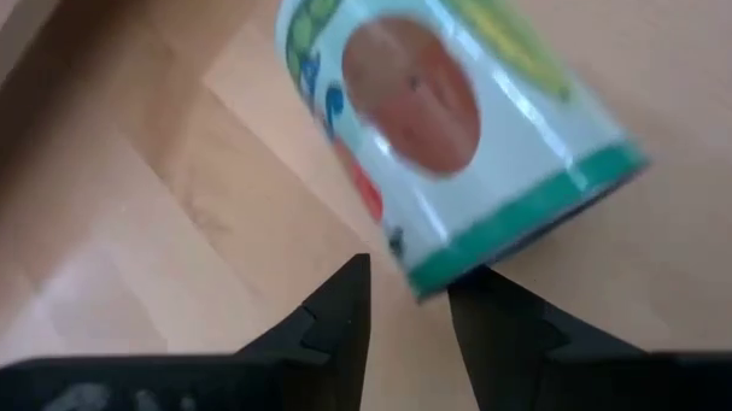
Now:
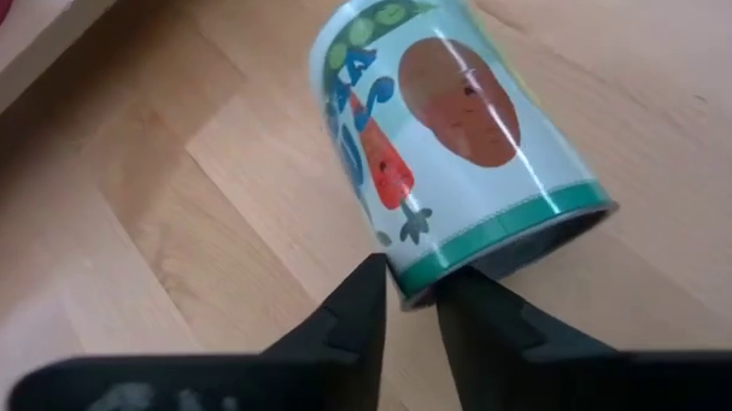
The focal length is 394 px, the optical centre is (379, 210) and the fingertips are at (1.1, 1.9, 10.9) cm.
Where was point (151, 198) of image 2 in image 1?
[175, 138]
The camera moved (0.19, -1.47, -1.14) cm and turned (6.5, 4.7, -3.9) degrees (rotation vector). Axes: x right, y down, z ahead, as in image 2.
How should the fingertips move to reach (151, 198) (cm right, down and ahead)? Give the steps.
Match in image 1: (175, 138)
Lens distortion: small
With the camera's turn undone = (175, 138) rotated by (-6.5, -4.7, 3.9) degrees = (140, 166)
Shift in y = 166 − 198 = -32 px
Pixels from centre = 166 − 210 = -44 px
Depth = (focal length × move down − pixels from centre × move ahead) ÷ shift = (394 × (-1.47) − (-44) × (-1.14)) ÷ (-32) = (-579.18 − 50.16) ÷ (-32) = -629.34 ÷ (-32) = 19.7 cm
Right of the camera ≈ -11.6 cm
Down from the camera ≈ -0.6 cm
Offset = (right, down, depth) − fingertips = (-11.6, -0.6, 19.7) − (1.1, 1.9, 10.9) = (-12.7, -2.5, 8.8) cm
Between the fingers? no
